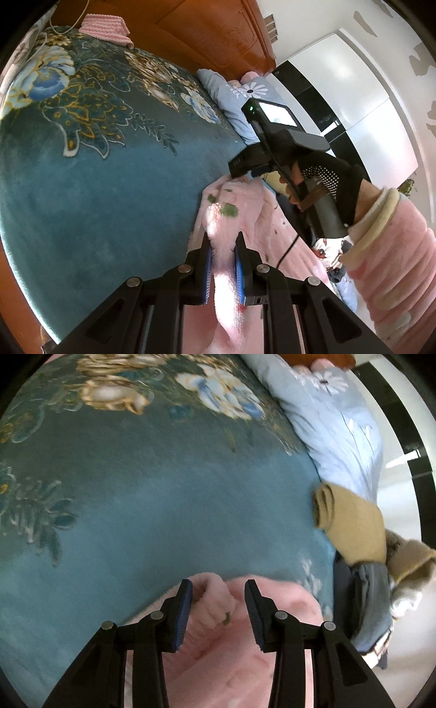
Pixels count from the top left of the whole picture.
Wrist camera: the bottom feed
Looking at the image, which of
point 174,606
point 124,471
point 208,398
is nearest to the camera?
point 174,606

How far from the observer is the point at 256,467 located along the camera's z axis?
0.215 m

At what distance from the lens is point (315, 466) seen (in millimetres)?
336

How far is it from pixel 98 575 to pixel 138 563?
36 mm

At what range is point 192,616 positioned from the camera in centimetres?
11.8

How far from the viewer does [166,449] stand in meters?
0.149

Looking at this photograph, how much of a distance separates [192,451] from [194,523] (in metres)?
0.084

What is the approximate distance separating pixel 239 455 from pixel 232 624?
0.201 m

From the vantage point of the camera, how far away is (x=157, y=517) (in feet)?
0.448

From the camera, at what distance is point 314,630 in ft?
0.221

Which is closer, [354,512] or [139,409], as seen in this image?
[139,409]

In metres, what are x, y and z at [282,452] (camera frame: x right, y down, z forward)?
(0.122, -0.165, 0.263)

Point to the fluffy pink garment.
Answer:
(245,659)

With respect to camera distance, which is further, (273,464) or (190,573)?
(273,464)

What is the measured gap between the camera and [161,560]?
0.133m

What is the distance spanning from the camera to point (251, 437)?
0.736 ft

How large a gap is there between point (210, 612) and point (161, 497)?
0.107 metres

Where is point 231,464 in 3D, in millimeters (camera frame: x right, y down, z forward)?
(17, -95, 191)
